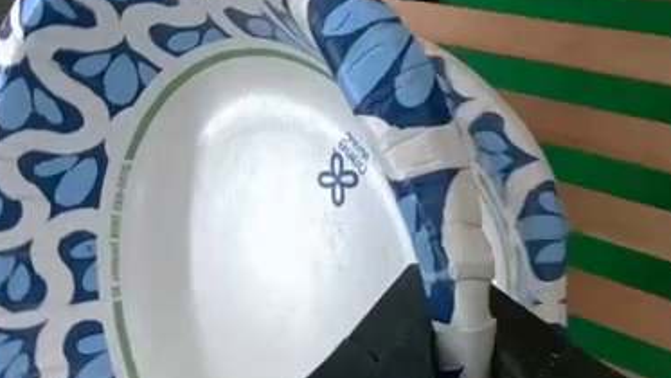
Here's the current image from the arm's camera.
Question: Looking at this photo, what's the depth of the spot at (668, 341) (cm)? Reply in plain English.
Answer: In camera coordinates, the spot at (668, 341) has a depth of 17.5 cm.

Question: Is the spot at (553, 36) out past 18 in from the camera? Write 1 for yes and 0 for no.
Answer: 0

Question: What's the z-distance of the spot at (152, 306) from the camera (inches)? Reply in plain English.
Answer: Seen from the camera, the spot at (152, 306) lies at a depth of 7.7 in.

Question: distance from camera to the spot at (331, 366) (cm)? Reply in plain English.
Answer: The camera sees the spot at (331, 366) at a depth of 6.7 cm.

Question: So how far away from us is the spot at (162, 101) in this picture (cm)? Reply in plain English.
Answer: The spot at (162, 101) has a depth from the camera of 18.5 cm.

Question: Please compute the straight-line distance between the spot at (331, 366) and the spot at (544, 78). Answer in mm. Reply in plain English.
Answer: Straight-line distance, the spot at (331, 366) to the spot at (544, 78): 182 mm.

